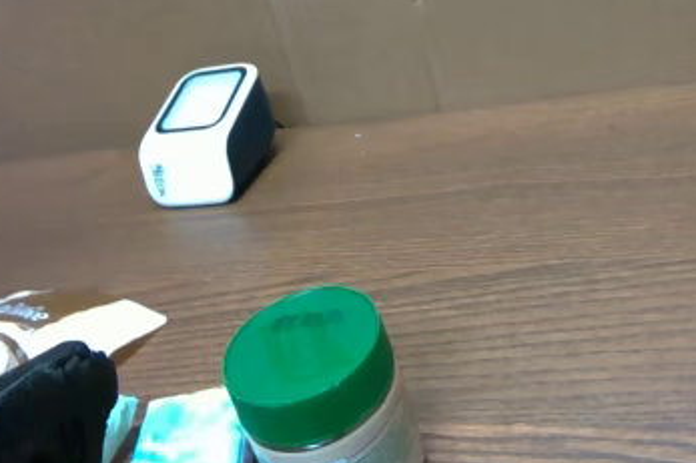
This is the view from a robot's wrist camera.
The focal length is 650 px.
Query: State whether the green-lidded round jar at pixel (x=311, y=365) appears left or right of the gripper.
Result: Left.
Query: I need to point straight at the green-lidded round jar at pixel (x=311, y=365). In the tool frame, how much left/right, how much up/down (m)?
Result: Left: 0.052 m and down: 0.111 m.
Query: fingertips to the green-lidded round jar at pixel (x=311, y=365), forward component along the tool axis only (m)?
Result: 0.118 m.
